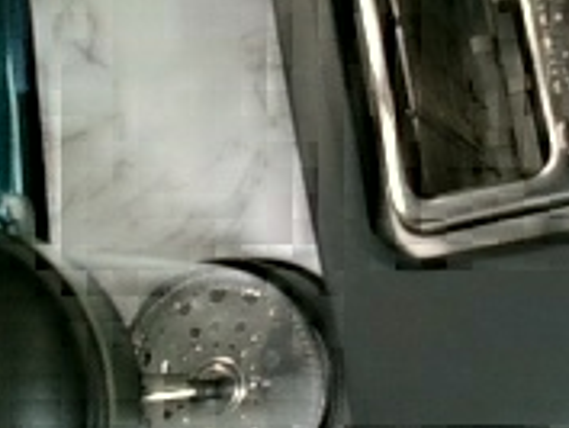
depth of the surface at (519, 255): 218 millimetres
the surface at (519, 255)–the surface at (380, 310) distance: 34 millimetres
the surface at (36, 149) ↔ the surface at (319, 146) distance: 290 millimetres
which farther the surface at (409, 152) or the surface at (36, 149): the surface at (36, 149)
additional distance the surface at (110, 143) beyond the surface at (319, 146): 238 millimetres
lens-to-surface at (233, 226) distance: 448 millimetres
